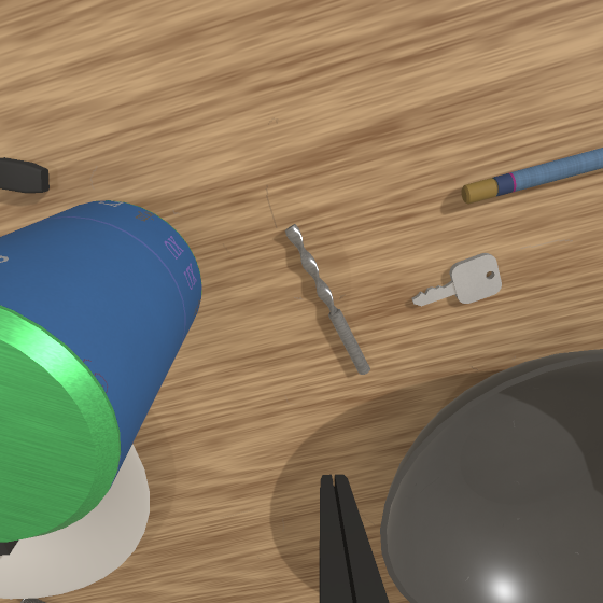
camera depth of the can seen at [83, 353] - 9.9 centimetres
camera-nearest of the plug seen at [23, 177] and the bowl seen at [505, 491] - the plug
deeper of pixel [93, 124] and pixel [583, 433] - pixel [583, 433]
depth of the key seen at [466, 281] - 20.1 centimetres
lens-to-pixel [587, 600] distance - 24.1 centimetres
